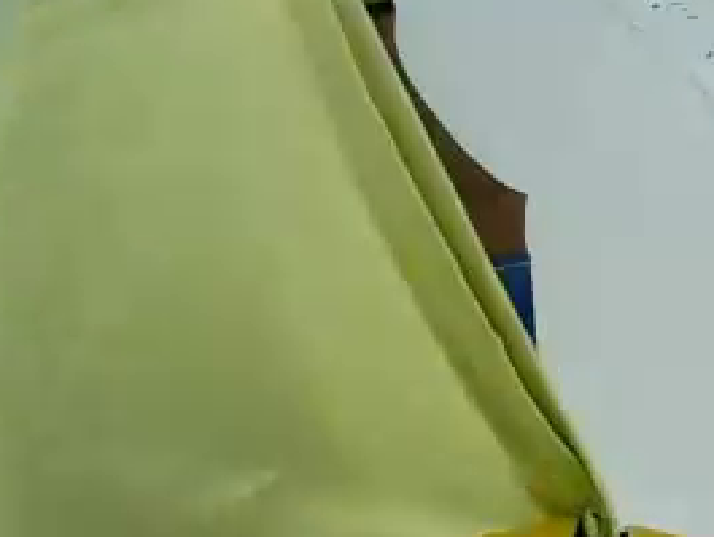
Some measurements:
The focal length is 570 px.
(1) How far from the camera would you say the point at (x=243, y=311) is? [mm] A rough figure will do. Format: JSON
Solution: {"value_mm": 155}
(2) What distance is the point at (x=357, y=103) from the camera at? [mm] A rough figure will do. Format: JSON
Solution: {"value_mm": 190}
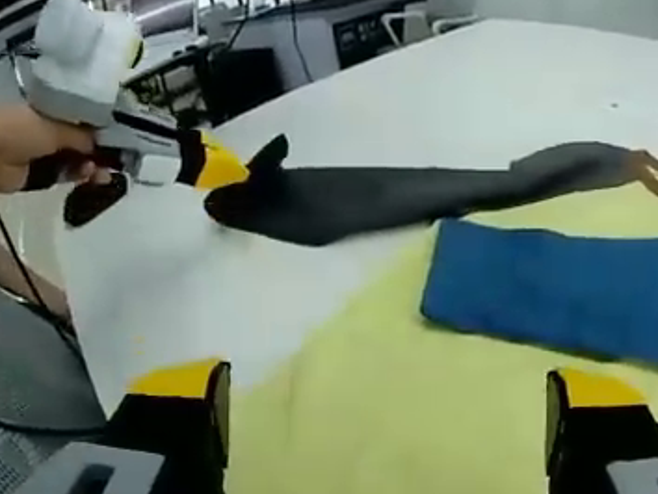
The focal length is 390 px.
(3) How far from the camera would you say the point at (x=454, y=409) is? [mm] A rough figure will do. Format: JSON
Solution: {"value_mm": 174}
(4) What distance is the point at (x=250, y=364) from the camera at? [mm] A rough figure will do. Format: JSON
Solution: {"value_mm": 224}
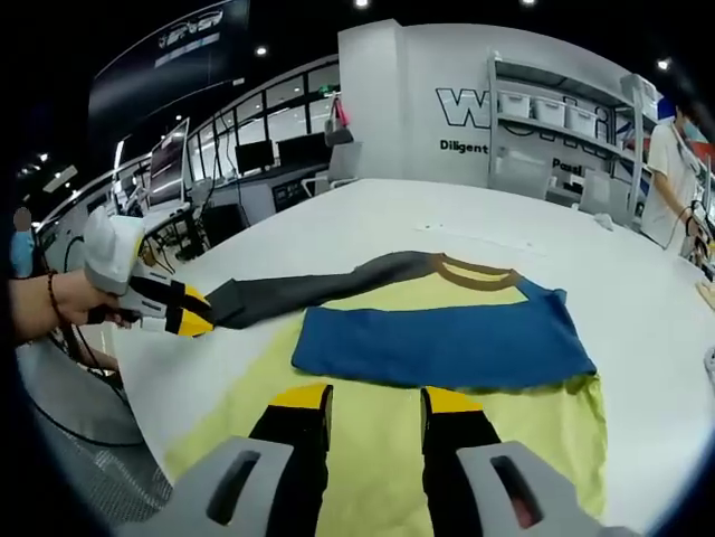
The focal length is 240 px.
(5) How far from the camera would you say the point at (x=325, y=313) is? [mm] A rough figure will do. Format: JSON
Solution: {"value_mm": 270}
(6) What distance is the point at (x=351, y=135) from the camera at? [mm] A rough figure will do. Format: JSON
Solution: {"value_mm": 2316}
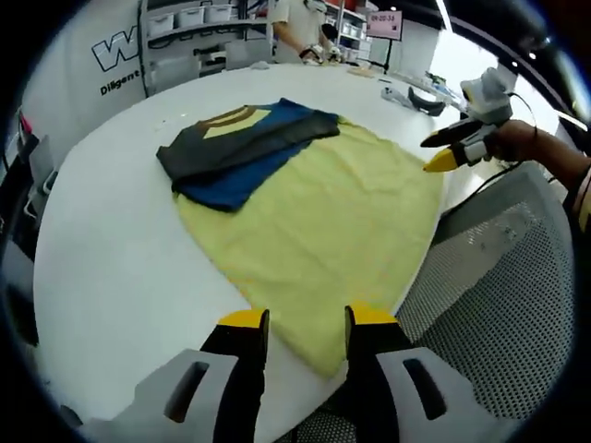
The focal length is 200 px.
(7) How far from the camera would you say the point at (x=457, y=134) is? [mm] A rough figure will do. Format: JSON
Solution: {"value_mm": 222}
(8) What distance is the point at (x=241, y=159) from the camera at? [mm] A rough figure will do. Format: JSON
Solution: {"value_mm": 246}
